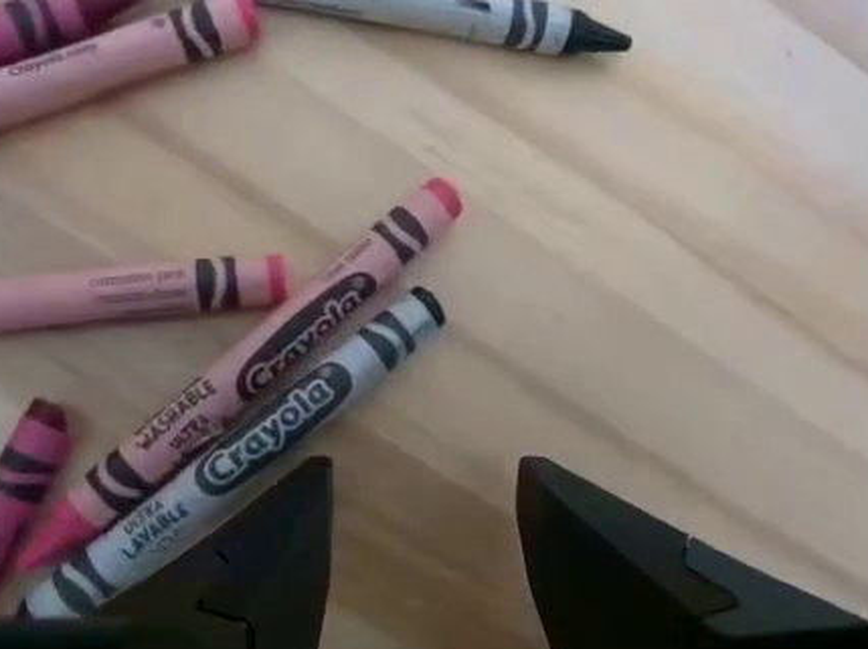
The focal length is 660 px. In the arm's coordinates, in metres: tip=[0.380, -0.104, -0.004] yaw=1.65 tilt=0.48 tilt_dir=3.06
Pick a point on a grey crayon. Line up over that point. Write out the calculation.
Grey crayon: at (243, 449)
Going straight down, the gripper lands at: (434, 478)
Gap right in the picture ≈ -0.031 m
Gap up in the picture ≈ 0.004 m
Picture right, in the arm's axes = (cos(yaw), sin(yaw)) = (cos(1.65), sin(1.65)) = (-0.079, 0.997)
Picture up, in the arm's axes = (-sin(yaw), cos(yaw)) = (-0.997, -0.079)
Move = gap right × picture right + gap up × picture up = -0.031 × (-0.079, 0.997) + 0.004 × (-0.997, -0.079) = (-0.002, -0.031) m
Target = tip + move = (0.380, -0.104) + (-0.002, -0.031) = (0.378, -0.135) m
Length of the move = √((-0.002)² + (-0.031)²) = 0.031 m
Lined up before moving (within 0.02 m)? 0.031 ≥ 0.02, so no
